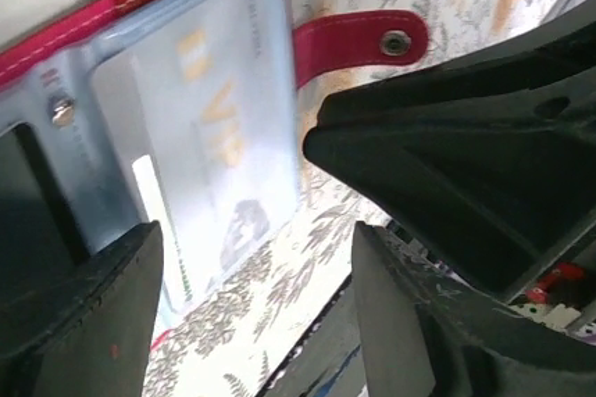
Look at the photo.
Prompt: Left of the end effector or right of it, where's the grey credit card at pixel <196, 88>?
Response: Hmm, left.

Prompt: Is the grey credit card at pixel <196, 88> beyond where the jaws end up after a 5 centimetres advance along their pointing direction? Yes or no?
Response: no

